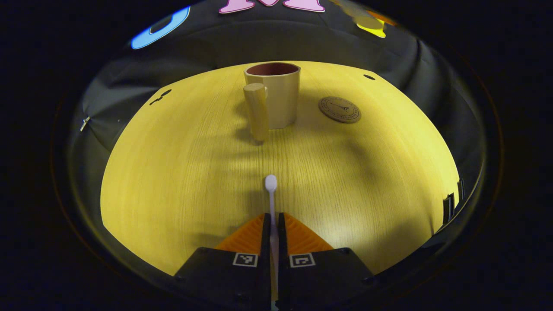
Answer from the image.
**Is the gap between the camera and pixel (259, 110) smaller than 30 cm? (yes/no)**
yes

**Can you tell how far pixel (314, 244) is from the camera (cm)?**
7.7 cm

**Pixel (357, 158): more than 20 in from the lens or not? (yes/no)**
no

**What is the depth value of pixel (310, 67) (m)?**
0.381 m

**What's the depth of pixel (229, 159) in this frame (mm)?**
188 mm

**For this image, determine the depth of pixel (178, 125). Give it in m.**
0.235 m

